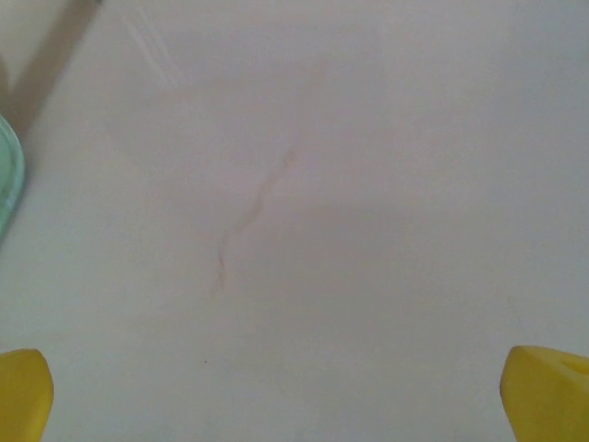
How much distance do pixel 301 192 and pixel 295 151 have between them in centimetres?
2.7

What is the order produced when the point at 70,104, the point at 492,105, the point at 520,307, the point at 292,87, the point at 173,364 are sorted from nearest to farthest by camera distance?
the point at 520,307 < the point at 173,364 < the point at 492,105 < the point at 292,87 < the point at 70,104

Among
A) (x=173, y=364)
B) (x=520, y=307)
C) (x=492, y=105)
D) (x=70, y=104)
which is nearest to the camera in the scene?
(x=520, y=307)

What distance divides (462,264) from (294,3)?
218 mm

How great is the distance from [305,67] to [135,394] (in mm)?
204

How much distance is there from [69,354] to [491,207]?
0.211 metres

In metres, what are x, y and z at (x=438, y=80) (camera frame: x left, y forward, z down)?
(-0.078, 0.245, -0.076)

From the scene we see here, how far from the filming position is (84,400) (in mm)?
204

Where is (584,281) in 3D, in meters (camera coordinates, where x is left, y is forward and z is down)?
(-0.111, 0.179, 0.023)

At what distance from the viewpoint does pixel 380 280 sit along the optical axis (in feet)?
0.652

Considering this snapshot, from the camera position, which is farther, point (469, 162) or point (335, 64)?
point (335, 64)

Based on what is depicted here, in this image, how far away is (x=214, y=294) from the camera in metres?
0.215

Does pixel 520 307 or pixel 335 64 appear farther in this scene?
pixel 335 64

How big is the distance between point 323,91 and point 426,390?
0.549 ft

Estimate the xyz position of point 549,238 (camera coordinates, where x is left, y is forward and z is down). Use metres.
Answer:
(-0.105, 0.190, 0.007)

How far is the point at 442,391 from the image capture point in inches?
6.80

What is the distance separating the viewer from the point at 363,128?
0.241 metres

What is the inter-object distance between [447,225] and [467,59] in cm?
10.3

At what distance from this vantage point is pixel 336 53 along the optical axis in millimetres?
275

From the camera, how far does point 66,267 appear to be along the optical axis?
244 millimetres

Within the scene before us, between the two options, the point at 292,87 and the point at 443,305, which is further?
the point at 292,87

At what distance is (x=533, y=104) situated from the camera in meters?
0.223

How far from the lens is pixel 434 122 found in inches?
9.14
